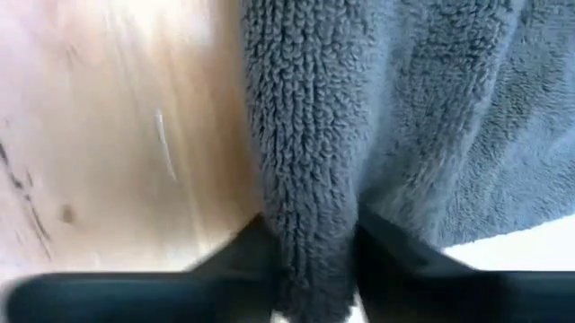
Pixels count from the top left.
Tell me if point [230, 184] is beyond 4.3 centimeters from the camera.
Yes.

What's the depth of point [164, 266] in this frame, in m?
About 0.101 meters.

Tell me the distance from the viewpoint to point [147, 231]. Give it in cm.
Estimated at 9.7 centimeters.

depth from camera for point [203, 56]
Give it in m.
Maybe 0.090 meters.

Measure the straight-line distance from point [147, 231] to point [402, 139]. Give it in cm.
Roughly 9.6 centimeters.

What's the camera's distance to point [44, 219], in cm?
Somewhere near 8.8 centimeters.

